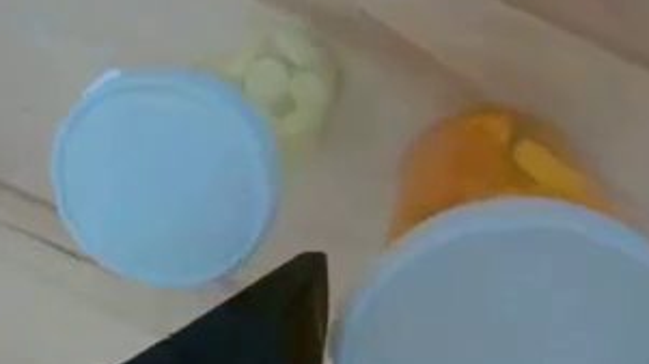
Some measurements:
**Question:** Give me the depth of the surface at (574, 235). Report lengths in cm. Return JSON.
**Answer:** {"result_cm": 7.3}

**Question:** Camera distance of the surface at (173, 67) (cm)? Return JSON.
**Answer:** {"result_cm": 14.1}

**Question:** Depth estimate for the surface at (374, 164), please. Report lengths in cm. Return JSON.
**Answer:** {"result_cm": 14.0}

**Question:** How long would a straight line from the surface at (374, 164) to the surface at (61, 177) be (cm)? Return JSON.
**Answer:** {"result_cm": 6.9}

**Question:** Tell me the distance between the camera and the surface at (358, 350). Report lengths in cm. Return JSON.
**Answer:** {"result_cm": 8.0}

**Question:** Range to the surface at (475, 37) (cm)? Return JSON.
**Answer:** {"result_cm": 12.8}

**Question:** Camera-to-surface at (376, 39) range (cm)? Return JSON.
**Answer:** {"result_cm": 13.2}

